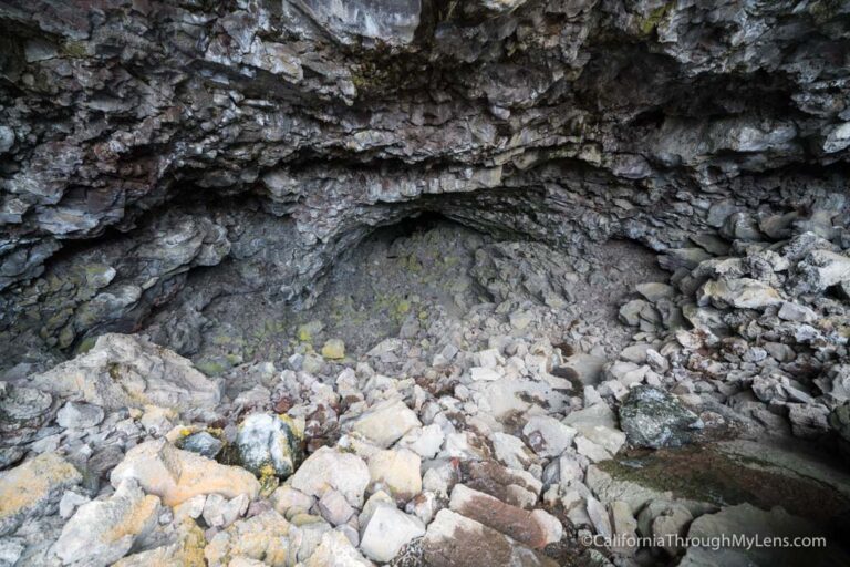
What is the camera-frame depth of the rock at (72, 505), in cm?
238.9
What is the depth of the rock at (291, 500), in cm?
273.0
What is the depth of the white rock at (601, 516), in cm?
298.4
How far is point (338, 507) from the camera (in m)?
2.71
